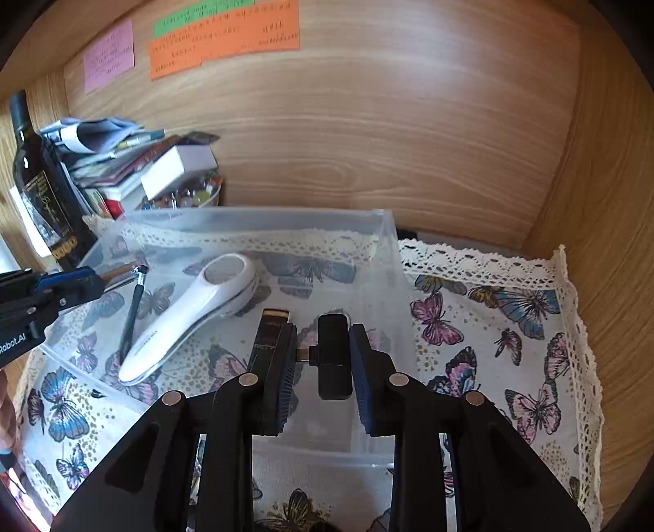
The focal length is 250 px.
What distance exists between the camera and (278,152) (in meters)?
0.270

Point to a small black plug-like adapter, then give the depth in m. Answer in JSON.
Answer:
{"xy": [333, 356], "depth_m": 0.114}

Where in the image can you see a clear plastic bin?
(384,228)

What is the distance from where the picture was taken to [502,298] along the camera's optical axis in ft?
0.673

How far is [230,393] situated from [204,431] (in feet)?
0.056

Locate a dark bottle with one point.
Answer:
[41,188]

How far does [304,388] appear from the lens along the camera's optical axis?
0.159m

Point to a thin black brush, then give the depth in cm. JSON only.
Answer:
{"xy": [131, 323], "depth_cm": 17.7}

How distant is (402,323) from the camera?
0.117m

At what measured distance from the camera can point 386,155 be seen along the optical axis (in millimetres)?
249

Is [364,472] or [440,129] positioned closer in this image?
[364,472]

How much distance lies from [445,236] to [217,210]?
26.6cm

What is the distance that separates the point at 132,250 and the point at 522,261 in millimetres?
453

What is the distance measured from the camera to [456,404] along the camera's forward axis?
0.065 metres

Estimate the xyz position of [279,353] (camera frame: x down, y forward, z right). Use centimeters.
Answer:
(3.1, 9.2, -1.6)

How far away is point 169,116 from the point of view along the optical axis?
0.801 ft

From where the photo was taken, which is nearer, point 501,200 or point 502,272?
point 502,272

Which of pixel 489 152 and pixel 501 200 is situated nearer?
pixel 489 152

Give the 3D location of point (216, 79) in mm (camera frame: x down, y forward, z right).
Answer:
(-220, 208, -119)

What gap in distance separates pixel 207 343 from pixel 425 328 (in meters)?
0.176

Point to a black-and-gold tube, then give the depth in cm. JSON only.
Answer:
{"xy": [266, 332], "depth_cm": 18.0}

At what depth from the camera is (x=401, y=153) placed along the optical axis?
243 millimetres
